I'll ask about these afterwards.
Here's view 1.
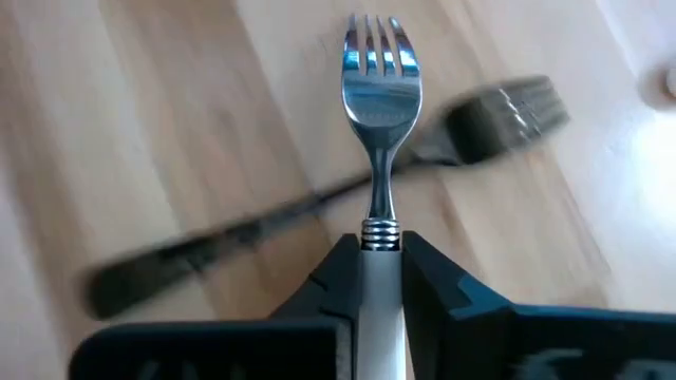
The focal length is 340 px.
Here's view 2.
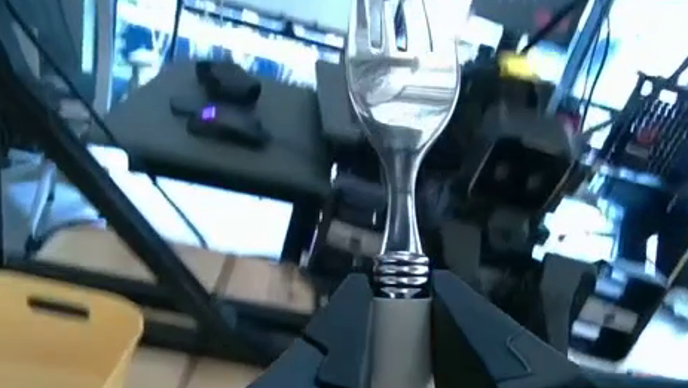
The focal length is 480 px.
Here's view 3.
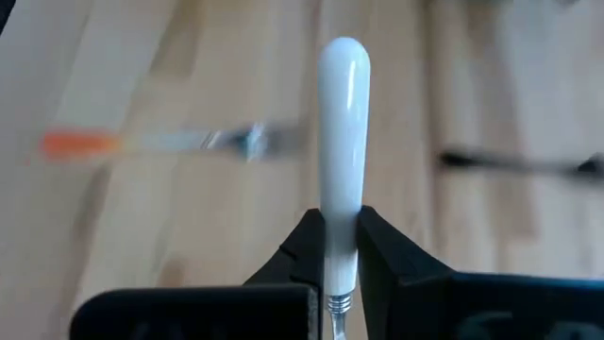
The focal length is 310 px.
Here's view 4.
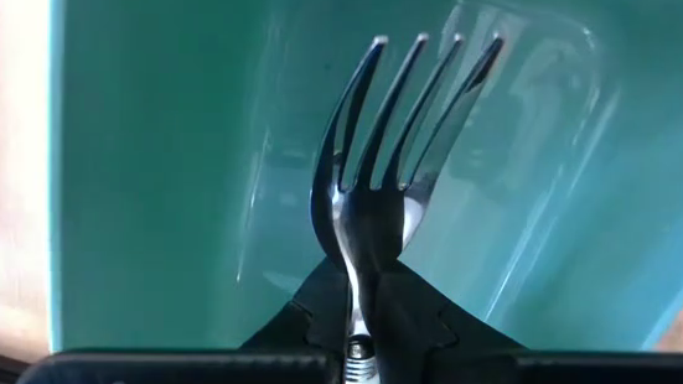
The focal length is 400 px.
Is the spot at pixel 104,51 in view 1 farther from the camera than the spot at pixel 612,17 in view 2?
no
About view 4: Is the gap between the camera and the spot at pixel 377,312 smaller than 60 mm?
no
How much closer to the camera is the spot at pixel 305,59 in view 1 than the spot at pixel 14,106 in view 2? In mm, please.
215 mm
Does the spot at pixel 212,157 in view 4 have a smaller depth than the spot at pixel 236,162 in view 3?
yes
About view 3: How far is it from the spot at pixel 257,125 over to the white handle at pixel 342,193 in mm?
around 142 mm
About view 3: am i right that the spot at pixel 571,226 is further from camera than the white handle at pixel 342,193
yes
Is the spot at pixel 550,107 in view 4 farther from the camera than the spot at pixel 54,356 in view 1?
yes
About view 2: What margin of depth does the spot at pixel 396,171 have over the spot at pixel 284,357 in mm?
around 39 mm
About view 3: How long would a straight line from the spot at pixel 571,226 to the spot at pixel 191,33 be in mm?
around 329 mm
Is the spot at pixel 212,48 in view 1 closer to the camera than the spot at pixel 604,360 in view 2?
yes
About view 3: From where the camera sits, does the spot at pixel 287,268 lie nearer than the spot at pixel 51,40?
yes
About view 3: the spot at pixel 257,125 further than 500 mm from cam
no
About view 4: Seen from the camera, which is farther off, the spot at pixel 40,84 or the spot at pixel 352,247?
the spot at pixel 40,84
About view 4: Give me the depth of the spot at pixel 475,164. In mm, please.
around 145 mm
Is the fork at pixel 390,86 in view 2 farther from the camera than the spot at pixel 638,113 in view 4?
no
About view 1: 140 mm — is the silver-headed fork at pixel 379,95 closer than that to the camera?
yes
